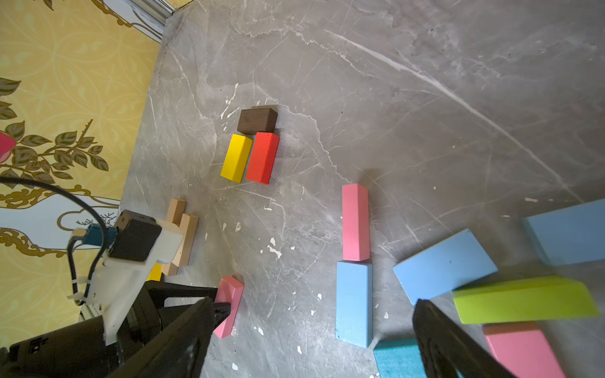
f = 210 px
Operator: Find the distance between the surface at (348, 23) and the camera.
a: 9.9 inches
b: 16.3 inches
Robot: a: 9.9 inches
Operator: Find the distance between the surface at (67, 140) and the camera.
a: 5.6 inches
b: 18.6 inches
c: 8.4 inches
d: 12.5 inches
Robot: b: 18.6 inches
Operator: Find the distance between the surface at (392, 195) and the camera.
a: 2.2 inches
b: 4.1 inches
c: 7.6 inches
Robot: c: 7.6 inches
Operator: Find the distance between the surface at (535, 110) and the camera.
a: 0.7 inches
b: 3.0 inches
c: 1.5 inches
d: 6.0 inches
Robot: d: 6.0 inches
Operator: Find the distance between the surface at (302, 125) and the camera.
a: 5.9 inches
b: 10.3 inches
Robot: b: 10.3 inches
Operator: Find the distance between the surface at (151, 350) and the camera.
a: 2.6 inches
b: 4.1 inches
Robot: a: 2.6 inches
